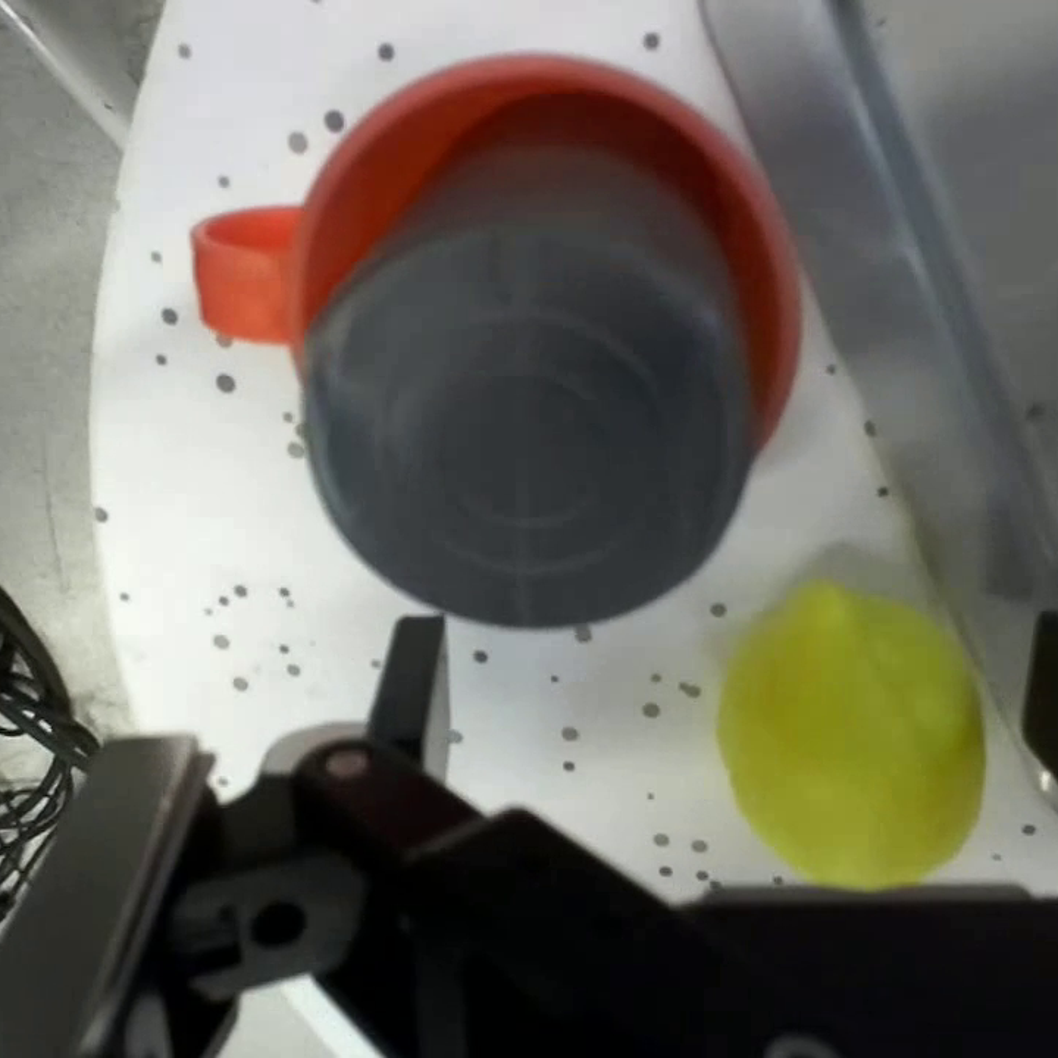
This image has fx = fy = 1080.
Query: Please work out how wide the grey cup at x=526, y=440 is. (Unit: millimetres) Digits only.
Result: 40
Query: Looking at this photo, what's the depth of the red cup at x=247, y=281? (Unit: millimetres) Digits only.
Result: 132
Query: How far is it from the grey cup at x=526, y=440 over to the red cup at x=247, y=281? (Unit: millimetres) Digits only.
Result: 54
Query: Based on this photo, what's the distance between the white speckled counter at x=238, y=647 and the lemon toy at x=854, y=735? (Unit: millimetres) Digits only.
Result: 113
